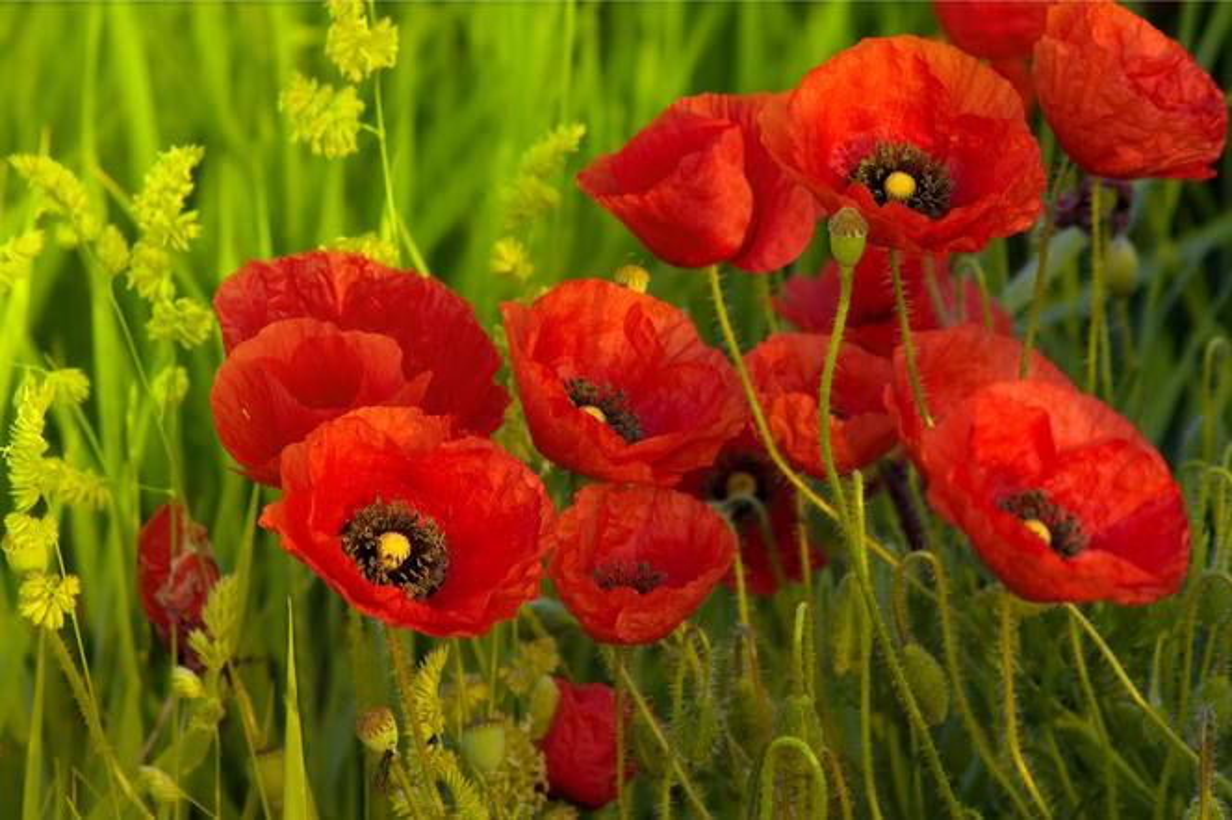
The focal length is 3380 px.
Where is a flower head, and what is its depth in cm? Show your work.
Pixel: (412, 522)
Edges: (282, 470), (539, 570)
Apparent size = √((539 - 282)² + (570 - 470)²) = 276 px
Real size ≈ 6.5 cm
Distance from the camera = focal length · real size / apparent size = 3380 · 6.5 / 276 = 79.6 cm
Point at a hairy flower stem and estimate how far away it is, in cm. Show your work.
Pixel: (761, 414)
Edges: (709, 269), (887, 563)
Apparent size = √((887 - 709)² + (563 - 269)²) = 344 px
Real size ≈ 8.8 cm
Distance from the camera = focal length · real size / apparent size = 3380 · 8.8 / 344 = 86.5 cm
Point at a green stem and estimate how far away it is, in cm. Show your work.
Pixel: (1095, 290)
Edges: (1093, 394), (1097, 180)
Apparent size = √((1097 - 1093)² + (394 - 180)²) = 214 px
Real size ≈ 6.3 cm
Distance from the camera = focal length · real size / apparent size = 3380 · 6.3 / 214 = 99.5 cm
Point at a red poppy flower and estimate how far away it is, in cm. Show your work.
Pixel: (381, 314)
Edges: (240, 269), (507, 396)
Apparent size = √((507 - 240)² + (396 - 269)²) = 296 px
Real size ≈ 7.5 cm
Distance from the camera = focal length · real size / apparent size = 3380 · 7.5 / 296 = 85.6 cm
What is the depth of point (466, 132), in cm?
128.6
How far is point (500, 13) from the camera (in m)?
1.30
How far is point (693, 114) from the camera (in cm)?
90.9
